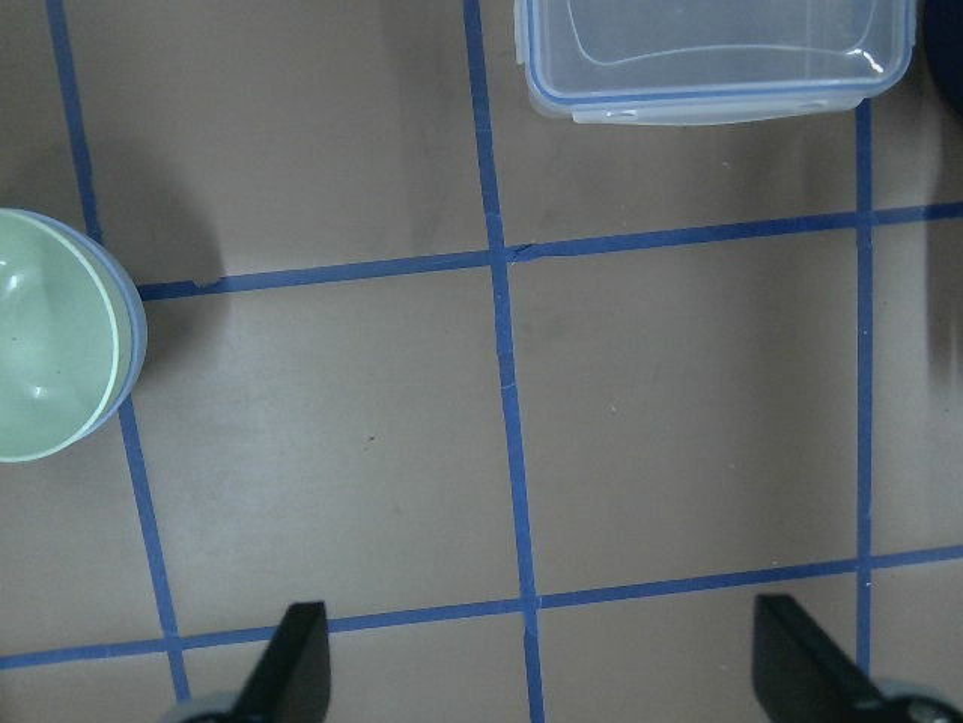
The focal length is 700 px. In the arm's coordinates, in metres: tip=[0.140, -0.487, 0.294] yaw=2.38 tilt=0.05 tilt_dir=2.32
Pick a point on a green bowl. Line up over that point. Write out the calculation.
Green bowl: pixel (71, 309)
Spot straight below the gripper: (483, 404)
Offset right in the image ~ -0.252 m
Offset up in the image ~ 0.068 m
Image right, in the arm's axes = (cos(yaw), sin(yaw)) = (cos(2.38), sin(2.38)) = (-0.724, 0.690)
Image up, in the arm's axes = (-sin(yaw), cos(yaw)) = (-0.690, -0.724)
Move = offset right * image right + offset up * image up = -0.252 * (-0.724, 0.690) + 0.068 * (-0.690, -0.724) = (0.136, -0.223) m
New position = tip + move = (0.140, -0.487) + (0.136, -0.223) = (0.276, -0.710) m
Length of the move = sqrt(0.136**2 + (-0.223)**2) = 0.261 m
Lined up before moving (within 0.02 m)? 0.261 >= 0.02, so no
